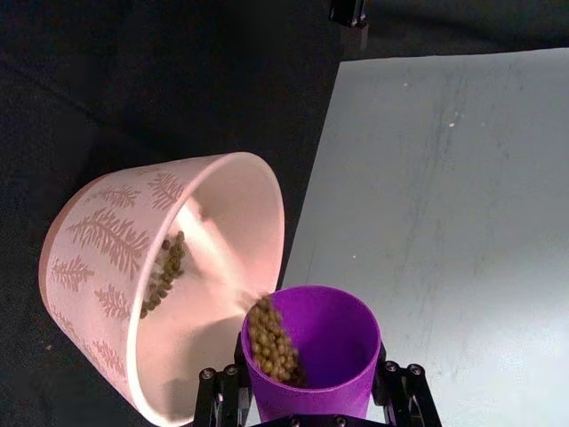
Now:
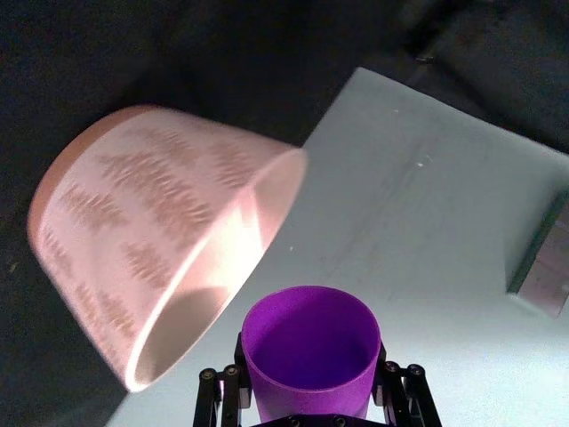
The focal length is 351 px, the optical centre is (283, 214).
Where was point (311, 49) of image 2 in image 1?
[268, 65]
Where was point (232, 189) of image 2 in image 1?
[164, 209]
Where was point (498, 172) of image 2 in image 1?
[542, 96]
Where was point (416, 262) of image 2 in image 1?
[489, 224]
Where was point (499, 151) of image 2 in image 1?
[533, 75]
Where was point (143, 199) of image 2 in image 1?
[99, 249]
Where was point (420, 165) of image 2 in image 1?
[451, 125]
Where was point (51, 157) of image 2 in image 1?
[38, 243]
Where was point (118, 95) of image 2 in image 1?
[78, 173]
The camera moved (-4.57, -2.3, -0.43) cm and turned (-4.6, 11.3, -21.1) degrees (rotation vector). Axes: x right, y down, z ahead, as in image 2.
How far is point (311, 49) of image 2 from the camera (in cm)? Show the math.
Match in image 1: (268, 65)
Lens distortion: small
Without the rotation = (268, 65) rotated by (4.6, -11.3, 21.1) degrees = (261, 21)
Disparity in x = 261 - 311 = -50 px
Pixels from centre = 261 - 283 = -22 px
Depth = (focal length * move right - pixels from centre * move ahead) / disparity = (351 * (-4.57) - (-22) * (-0.43)) / (-50) = (-1604.07 - 9.46) / (-50) = -1613.53 / (-50) = 32.3 cm
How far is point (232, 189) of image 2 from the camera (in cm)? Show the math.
Match in image 1: (164, 209)
Lens distortion: small
Without the rotation = (164, 209) rotated by (4.6, -11.3, 21.1) degrees = (97, 119)
Disparity in x = 97 - 232 = -135 px
Pixels from centre = 97 - 283 = -186 px
Depth = (focal length * move right - pixels from centre * move ahead) / disparity = (351 * (-4.57) - (-186) * (-0.43)) / (-135) = (-1604.07 - 79.98) / (-135) = -1684.05 / (-135) = 12.5 cm
